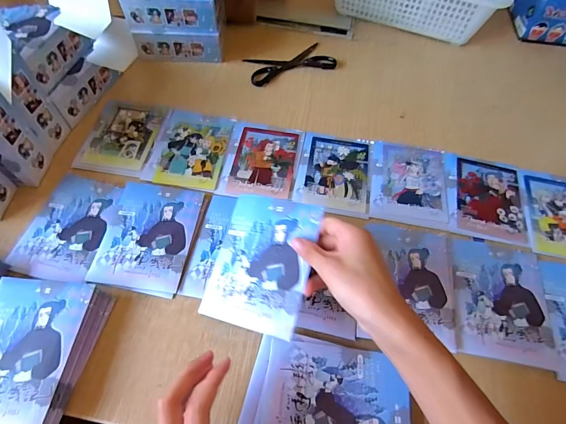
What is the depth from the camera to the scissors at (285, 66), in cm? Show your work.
Edges: (250, 79), (336, 59)
True span across the line of sight ≈ 16.3 cm
Span in the image = √((336 − 250)² + (79 − 59)²) = 88 px
Focal length ≈ 340 px
Distance = focal length × true span ÷ span in the image = 340 × 16.3 ÷ 88 = 63.0 cm
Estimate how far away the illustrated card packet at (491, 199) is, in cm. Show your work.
Edges: (445, 154), (528, 244)
True span across the line of sight ≈ 17.6 cm
Span in the image = √((528 − 445)² + (244 − 154)²) = 122 px
Distance = focal length × true span ÷ span in the image = 340 × 17.6 ÷ 122 = 49.0 cm
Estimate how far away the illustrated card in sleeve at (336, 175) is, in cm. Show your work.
Edges: (295, 179), (368, 190)
True span across the line of sight ≈ 11.0 cm
Span in the image = √((368 − 295)² + (190 − 179)²) = 74 px
Distance = focal length × true span ÷ span in the image = 340 × 11.0 ÷ 74 = 50.5 cm
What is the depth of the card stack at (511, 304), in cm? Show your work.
Edges: (504, 247), (504, 361)
True span across the line of sight ≈ 13.6 cm
Span in the image = 361 − 247 = 114 px
Distance = focal length × true span ÷ span in the image = 340 × 13.6 ÷ 114 = 40.6 cm
